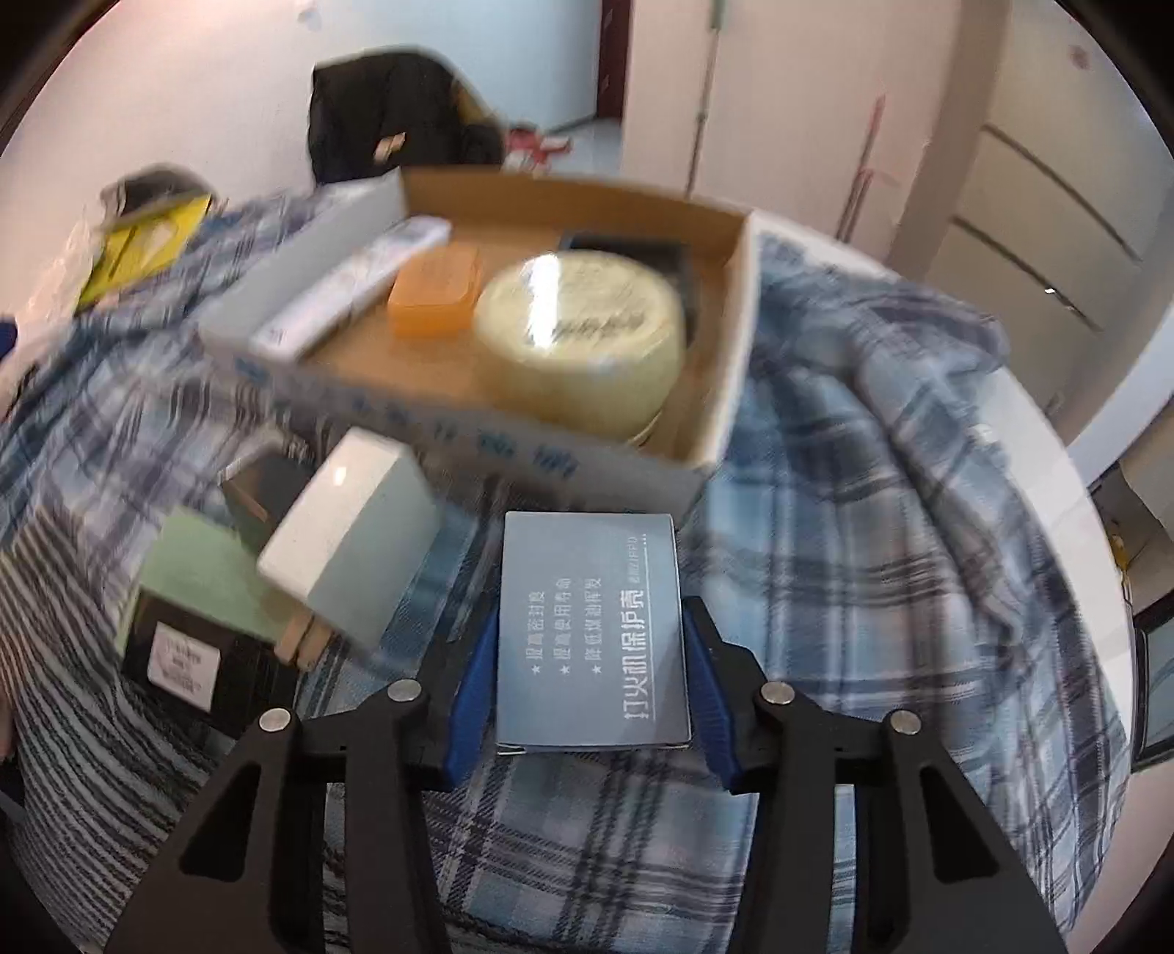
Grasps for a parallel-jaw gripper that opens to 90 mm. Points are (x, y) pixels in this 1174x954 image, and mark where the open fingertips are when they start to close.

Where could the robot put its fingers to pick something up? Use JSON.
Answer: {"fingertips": [[270, 639], [464, 487]]}

